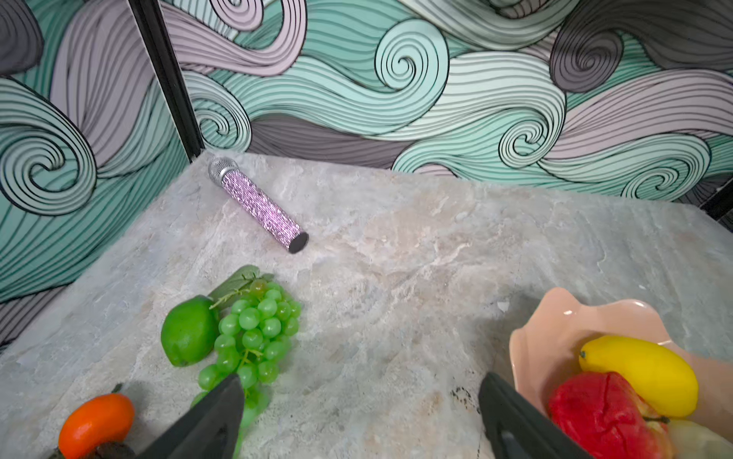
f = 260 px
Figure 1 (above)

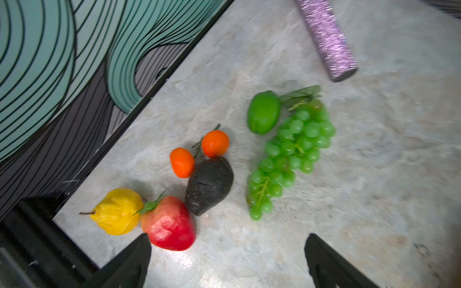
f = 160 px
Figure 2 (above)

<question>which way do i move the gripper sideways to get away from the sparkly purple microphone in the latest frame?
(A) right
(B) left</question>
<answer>(B)</answer>
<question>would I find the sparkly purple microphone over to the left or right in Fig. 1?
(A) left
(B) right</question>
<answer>(A)</answer>
